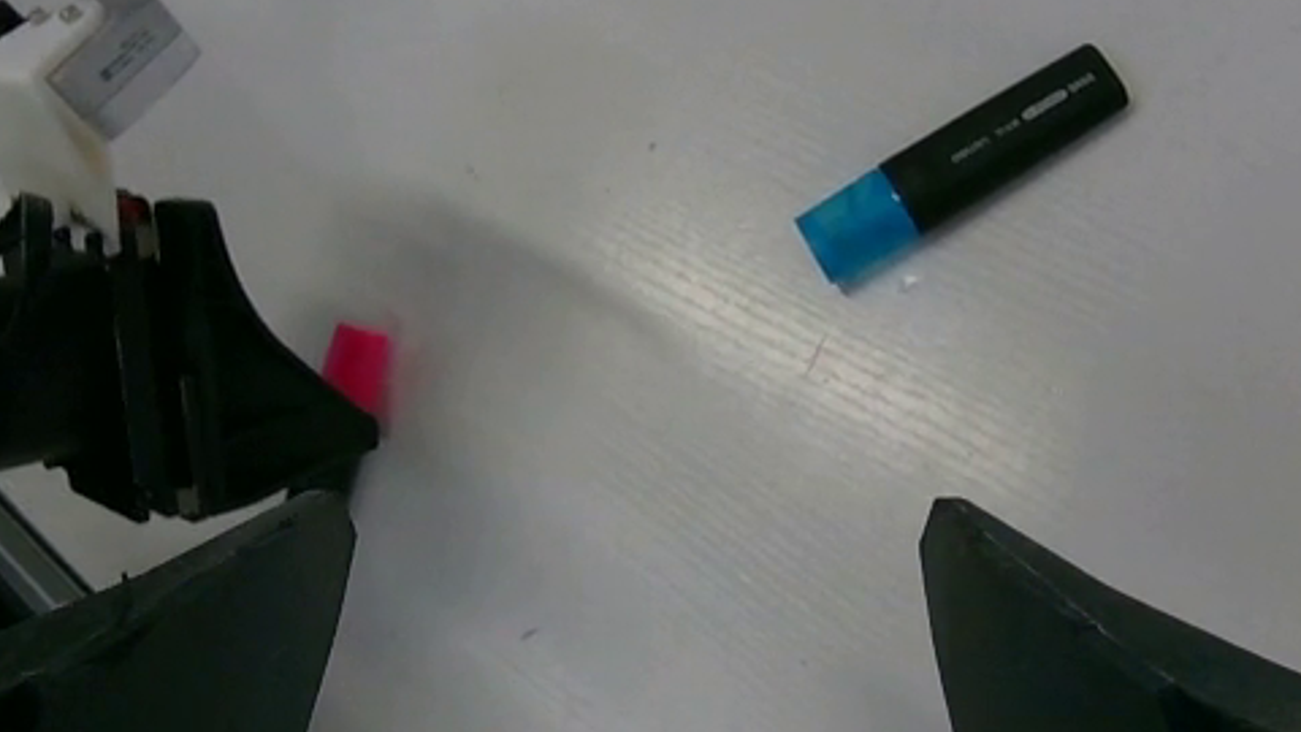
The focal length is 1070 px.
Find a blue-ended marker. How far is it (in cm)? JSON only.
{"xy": [1061, 104], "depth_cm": 31.8}
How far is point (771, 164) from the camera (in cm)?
36.6
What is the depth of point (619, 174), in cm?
39.0
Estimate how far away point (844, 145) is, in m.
0.357
